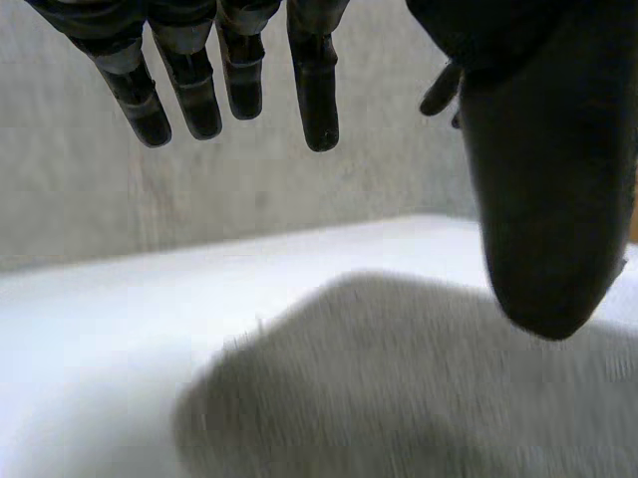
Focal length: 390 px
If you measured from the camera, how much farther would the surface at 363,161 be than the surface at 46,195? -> About 0.302 m
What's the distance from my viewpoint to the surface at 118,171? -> About 0.590 m
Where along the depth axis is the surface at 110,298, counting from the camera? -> About 0.460 m
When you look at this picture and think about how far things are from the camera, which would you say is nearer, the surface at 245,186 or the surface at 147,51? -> The surface at 147,51
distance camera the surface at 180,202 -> About 0.650 m
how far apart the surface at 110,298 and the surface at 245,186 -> About 0.321 m
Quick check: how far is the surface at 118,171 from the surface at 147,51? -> About 0.186 m
